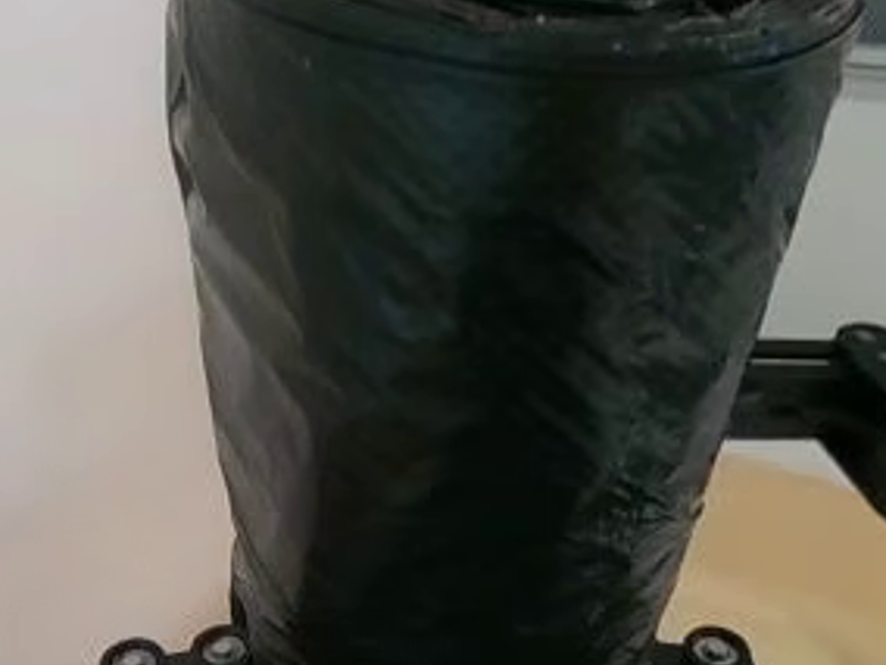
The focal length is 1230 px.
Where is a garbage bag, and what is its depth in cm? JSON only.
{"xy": [500, 82], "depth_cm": 7.2}
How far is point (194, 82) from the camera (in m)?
0.087
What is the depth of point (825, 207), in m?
0.838
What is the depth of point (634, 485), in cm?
9.8
